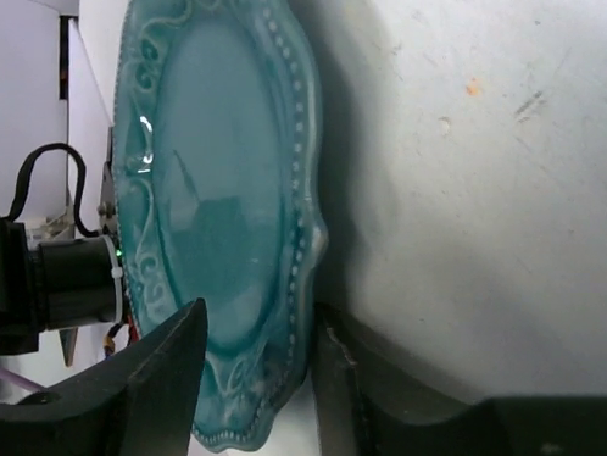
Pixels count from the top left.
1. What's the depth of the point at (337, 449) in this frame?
9 centimeters
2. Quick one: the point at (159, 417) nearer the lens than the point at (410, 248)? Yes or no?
yes
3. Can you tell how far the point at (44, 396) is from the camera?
7 centimeters
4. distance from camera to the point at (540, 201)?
9 centimeters
